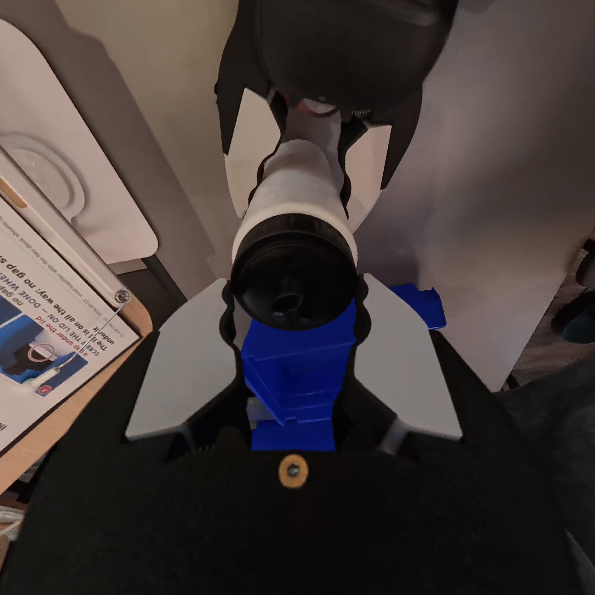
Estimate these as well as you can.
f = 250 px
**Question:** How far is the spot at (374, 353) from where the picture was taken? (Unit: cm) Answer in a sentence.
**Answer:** I'd say 8.0 centimetres.

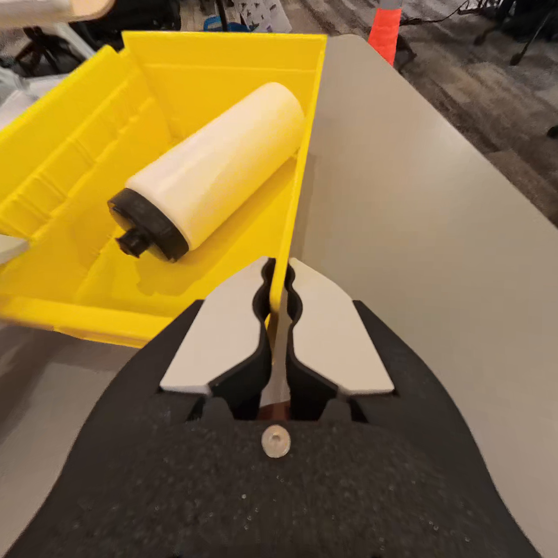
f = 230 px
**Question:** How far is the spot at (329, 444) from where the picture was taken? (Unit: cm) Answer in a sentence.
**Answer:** I'd say 4.9 centimetres.

